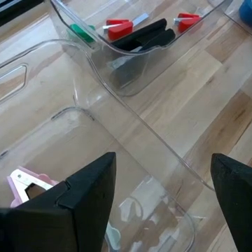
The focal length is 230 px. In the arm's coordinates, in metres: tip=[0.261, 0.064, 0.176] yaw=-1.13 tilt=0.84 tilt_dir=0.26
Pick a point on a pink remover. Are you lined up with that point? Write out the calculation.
Pink remover: pixel (26, 184)
Where the gripper would land if lowered straight down: (125, 212)
Error right in the picture ≈ -0.110 m
Error up in the picture ≈ 0.024 m
Picture right, in the arm's axes = (cos(yaw), sin(yaw)) = (cos(-1.13), sin(-1.13)) = (0.427, -0.904)
Picture up, in the arm's axes = (-sin(yaw), cos(yaw)) = (0.904, 0.427)
Move = error right × picture right + error up × picture up = -0.110 × (0.427, -0.904) + 0.024 × (0.904, 0.427) = (-0.025, 0.110) m
New position = tip + move = (0.261, 0.064) + (-0.025, 0.110) = (0.236, 0.174) m
Length of the move = √((-0.025)² + 0.110²) = 0.113 m
Lined up (within 0.02 m)? 0.113 ≥ 0.02, so no
